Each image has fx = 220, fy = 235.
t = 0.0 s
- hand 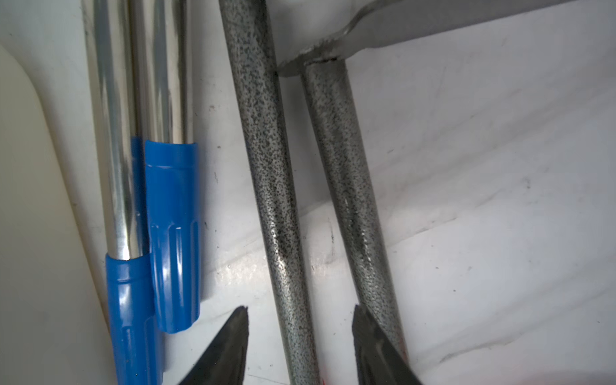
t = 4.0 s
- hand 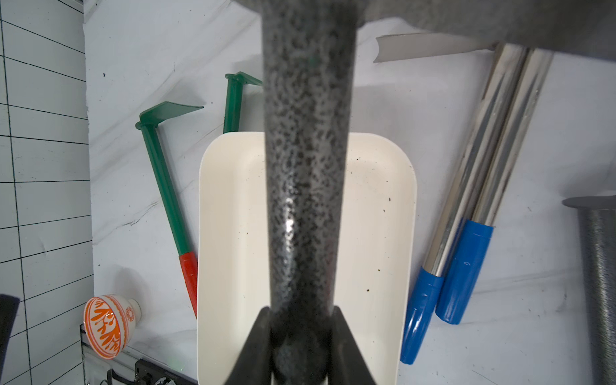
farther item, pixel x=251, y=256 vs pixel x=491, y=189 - Pixel x=251, y=256
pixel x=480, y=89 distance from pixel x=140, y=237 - 0.586 m
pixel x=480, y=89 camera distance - 0.253 m
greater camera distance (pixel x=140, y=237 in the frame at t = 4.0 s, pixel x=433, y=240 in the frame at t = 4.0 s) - Pixel x=140, y=237 in the frame at t = 4.0 s
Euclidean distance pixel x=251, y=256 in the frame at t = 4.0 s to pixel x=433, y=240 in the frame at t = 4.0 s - 0.250 m
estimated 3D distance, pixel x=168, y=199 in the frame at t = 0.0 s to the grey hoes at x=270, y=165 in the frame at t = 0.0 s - 0.059 m
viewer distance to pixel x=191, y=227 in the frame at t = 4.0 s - 0.393 m
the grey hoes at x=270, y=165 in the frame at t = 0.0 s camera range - 0.108 m
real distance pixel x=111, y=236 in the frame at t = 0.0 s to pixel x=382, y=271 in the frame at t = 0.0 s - 0.152 m
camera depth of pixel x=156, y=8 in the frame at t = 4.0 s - 0.397 m
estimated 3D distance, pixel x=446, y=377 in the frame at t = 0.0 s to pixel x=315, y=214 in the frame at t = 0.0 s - 0.149 m
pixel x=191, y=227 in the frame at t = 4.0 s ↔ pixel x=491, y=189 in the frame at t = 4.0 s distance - 0.430 m
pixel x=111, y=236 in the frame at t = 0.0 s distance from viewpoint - 0.123 m
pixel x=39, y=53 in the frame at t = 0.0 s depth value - 0.123 m
